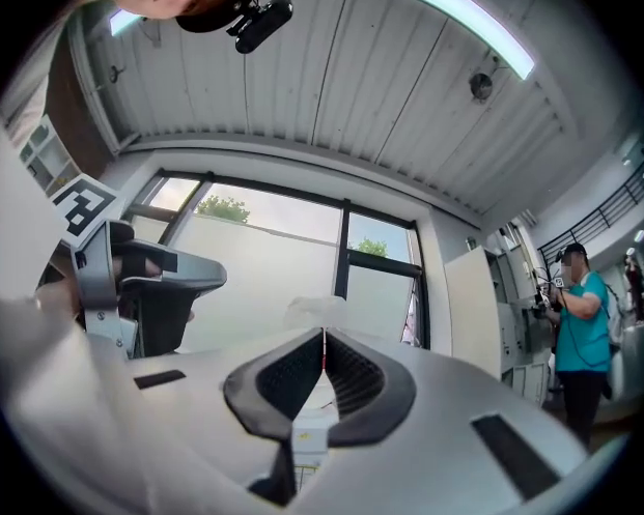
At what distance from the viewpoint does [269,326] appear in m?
1.132

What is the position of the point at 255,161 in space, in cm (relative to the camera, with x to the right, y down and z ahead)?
(-65.9, -95.2, 133.8)

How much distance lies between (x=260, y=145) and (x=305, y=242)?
1058 millimetres

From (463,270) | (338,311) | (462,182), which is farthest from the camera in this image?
(462,182)

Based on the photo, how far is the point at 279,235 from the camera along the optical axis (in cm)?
143.1

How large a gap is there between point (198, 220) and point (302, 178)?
3.688 ft

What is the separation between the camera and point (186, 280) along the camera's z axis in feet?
0.343

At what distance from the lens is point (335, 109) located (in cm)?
107.8

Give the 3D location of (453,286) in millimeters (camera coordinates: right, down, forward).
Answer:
(1104, 250, 1082)

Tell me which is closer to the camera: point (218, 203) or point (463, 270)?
point (463, 270)

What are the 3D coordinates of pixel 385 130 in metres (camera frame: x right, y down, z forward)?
(0.585, -1.180, 1.149)

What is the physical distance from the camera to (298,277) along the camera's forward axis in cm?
132.9

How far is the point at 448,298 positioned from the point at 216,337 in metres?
1.904

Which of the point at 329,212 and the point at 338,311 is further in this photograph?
the point at 329,212

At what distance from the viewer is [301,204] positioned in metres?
1.628

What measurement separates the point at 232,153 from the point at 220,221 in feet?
2.352

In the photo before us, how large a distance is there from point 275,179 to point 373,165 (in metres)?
1.058

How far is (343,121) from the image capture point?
1.168 meters

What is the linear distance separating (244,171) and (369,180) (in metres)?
1.339

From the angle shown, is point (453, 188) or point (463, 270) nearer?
point (463, 270)

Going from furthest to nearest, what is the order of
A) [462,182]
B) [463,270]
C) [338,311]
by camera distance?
[462,182] > [463,270] > [338,311]

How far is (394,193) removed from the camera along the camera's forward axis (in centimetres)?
149.4

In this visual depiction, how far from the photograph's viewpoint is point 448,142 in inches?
41.19
